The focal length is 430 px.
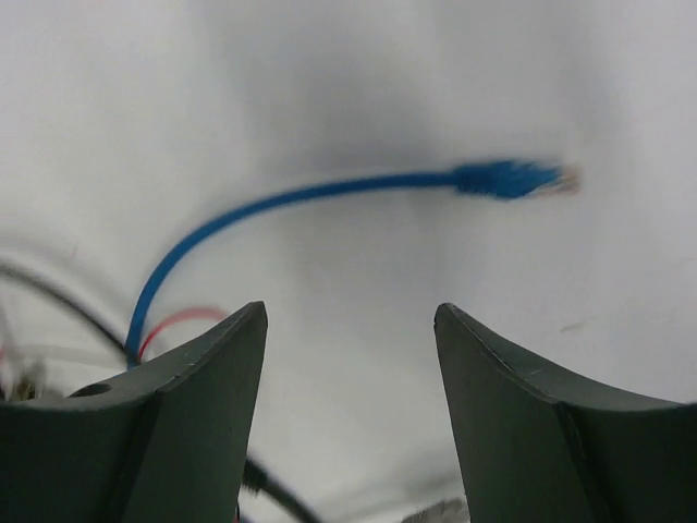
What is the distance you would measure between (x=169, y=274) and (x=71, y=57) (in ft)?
0.348

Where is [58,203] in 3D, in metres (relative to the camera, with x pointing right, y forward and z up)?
(-0.148, 0.212, 0.031)

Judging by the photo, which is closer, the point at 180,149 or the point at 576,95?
the point at 576,95

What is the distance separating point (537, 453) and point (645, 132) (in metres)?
0.132

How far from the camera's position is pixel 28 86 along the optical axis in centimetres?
19.8

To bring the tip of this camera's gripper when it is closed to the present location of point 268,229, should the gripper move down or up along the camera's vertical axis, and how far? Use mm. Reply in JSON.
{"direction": "up", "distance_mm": 32}

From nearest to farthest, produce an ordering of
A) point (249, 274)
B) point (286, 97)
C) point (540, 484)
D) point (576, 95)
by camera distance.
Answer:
point (540, 484)
point (576, 95)
point (286, 97)
point (249, 274)

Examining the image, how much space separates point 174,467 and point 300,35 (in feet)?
0.509

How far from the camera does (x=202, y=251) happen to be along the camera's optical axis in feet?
0.657

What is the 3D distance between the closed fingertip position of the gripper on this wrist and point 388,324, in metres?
0.044

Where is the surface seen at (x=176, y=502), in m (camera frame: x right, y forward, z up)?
(-0.033, 0.078, -0.044)

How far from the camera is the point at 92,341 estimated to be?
231 millimetres

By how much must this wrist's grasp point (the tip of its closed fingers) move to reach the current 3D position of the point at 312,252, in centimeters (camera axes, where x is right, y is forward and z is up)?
(-1.7, 3.8, 2.2)

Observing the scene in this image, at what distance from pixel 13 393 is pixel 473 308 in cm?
26.1

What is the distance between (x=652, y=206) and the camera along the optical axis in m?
0.153

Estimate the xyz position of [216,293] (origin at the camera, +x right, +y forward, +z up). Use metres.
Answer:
(-0.066, 0.205, -0.014)

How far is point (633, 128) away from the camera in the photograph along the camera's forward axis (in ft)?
0.485

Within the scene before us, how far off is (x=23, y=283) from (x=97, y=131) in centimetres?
10.2

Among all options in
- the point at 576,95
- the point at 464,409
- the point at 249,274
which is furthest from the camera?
the point at 249,274

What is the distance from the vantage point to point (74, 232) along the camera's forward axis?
21.4 centimetres

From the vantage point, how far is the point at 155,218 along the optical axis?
0.201 m

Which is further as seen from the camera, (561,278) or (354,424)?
(354,424)

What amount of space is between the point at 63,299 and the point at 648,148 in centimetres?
27.9

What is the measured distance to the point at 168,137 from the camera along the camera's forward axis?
189mm

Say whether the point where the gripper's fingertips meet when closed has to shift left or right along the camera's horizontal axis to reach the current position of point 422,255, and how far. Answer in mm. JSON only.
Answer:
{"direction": "right", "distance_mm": 30}

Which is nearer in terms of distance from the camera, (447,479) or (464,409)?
(464,409)

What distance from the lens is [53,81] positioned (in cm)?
19.5
